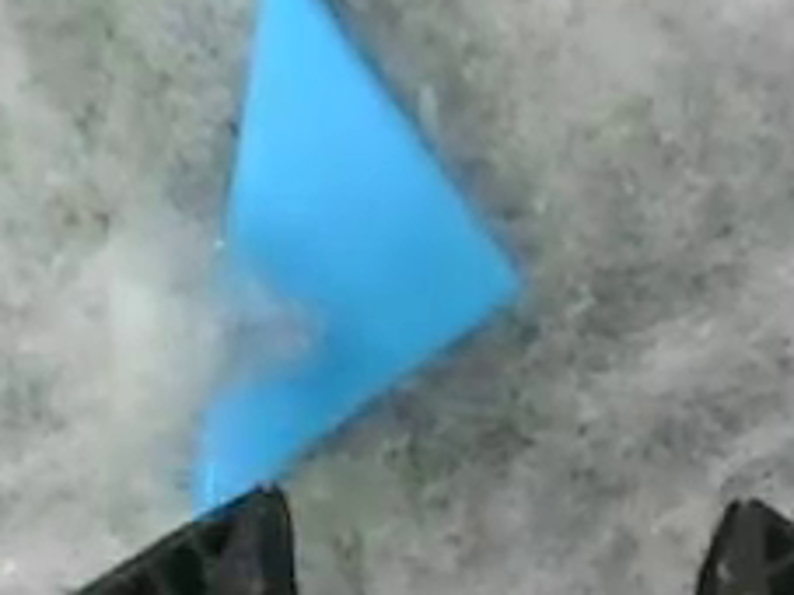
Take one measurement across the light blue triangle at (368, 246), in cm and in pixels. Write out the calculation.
Physical size ≈ 2.4 cm
Edges: (224, 229), (509, 264)
Size in the image = √((509 - 224)² + (264 - 229)²) = 287 px
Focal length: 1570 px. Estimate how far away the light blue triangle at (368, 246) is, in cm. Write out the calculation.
Distance from the camera = focal length × physical size / size in the image = 1570 × 2.4 / 287 = 13.1 cm
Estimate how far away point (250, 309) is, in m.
0.128
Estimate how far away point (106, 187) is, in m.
0.133
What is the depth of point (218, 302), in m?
0.128
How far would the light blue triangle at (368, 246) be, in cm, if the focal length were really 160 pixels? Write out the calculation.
Distance from the camera = focal length × physical size / size in the image = 160 × 2.4 / 287 = 1.3 cm
